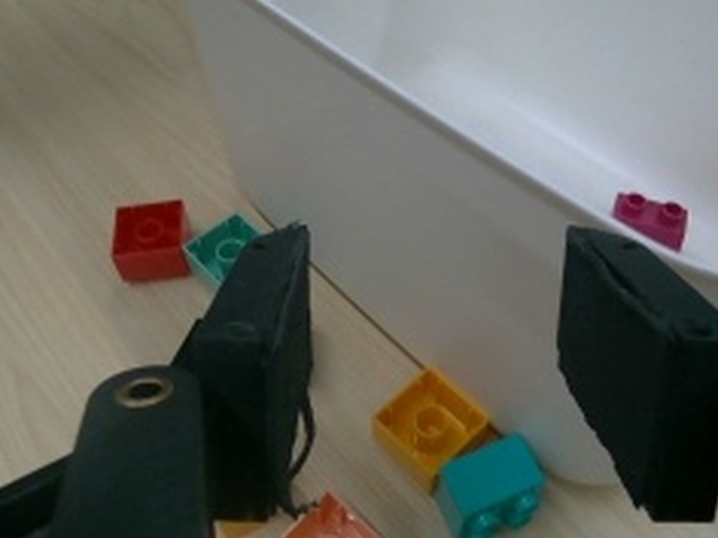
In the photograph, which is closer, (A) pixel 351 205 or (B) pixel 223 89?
(A) pixel 351 205

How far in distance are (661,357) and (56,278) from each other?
306 millimetres

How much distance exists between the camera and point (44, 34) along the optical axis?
0.45m

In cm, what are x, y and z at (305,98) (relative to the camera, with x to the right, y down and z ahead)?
(-1.7, -5.5, 21.2)

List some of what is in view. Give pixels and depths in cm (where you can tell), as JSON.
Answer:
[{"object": "green brick", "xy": [223, 244]}, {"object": "teal brick", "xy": [491, 487], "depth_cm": 22.3}, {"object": "red brick", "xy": [150, 238], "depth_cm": 30.9}, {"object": "magenta brick", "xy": [649, 220]}, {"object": "yellow brick", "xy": [430, 424], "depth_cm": 25.6}]

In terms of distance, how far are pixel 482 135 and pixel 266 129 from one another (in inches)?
6.06

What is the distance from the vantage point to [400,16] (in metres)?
0.37

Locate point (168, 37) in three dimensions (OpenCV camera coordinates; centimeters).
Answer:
(-12.8, -15.6, 44.0)

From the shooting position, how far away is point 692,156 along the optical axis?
312mm

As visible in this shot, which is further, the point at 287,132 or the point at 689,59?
the point at 689,59

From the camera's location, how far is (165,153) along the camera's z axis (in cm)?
37.1

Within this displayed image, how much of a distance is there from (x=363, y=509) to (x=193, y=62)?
301 mm

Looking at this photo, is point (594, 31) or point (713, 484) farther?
point (594, 31)

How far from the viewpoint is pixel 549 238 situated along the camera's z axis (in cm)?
15.7

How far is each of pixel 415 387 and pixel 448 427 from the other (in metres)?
0.02

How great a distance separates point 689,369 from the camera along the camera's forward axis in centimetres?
7.0

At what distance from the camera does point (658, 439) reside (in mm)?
73

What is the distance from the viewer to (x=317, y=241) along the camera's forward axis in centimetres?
28.7
